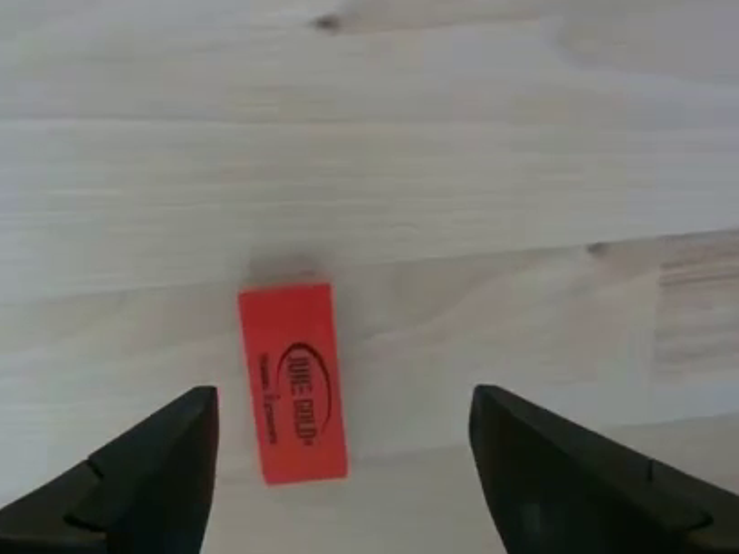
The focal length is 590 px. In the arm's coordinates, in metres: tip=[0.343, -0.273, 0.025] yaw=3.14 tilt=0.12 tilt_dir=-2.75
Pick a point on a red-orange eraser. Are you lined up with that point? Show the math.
Red-orange eraser: at (292, 381)
Going straight down, the gripper lands at: (317, 367)
Offset right in the image: about -0.006 m
Offset up in the image: about -0.003 m
Image right, in the arm's axes = (cos(yaw), sin(yaw)) = (cos(3.14), sin(3.14)) = (-1.000, 0.002)
Image up, in the arm's axes = (-sin(yaw), cos(yaw)) = (-0.002, -1.000)
Move = offset right * image right + offset up * image up = -0.006 * (-1.000, 0.002) + (-0.003) * (-0.002, -1.000) = (0.006, 0.003) m
Target = tip + move = (0.343, -0.273) + (0.006, 0.003) = (0.349, -0.270) m
Length of the move = sqrt(0.006^2 + 0.003^2) = 0.007 m
Lined up (within 0.02 m)? 0.007 < 0.02, so yes
